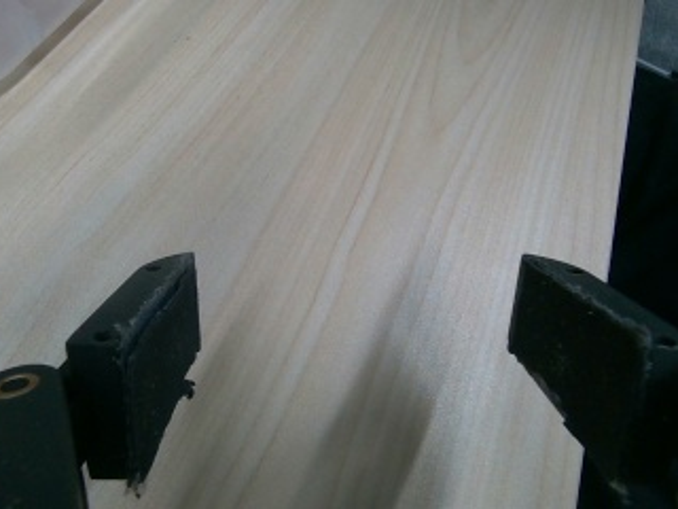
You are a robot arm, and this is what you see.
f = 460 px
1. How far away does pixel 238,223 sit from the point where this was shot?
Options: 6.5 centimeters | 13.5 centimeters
13.5 centimeters
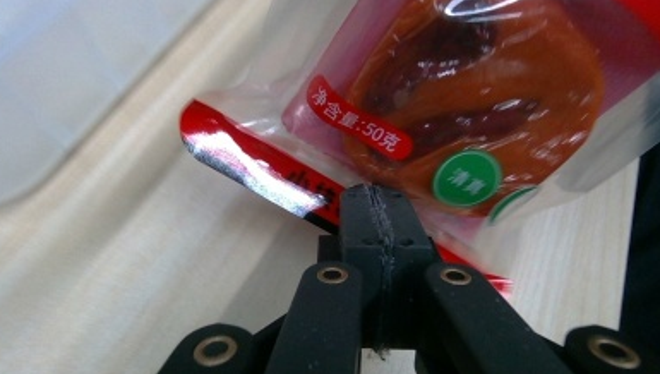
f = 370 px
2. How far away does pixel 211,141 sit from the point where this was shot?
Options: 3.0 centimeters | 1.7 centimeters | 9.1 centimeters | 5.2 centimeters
9.1 centimeters
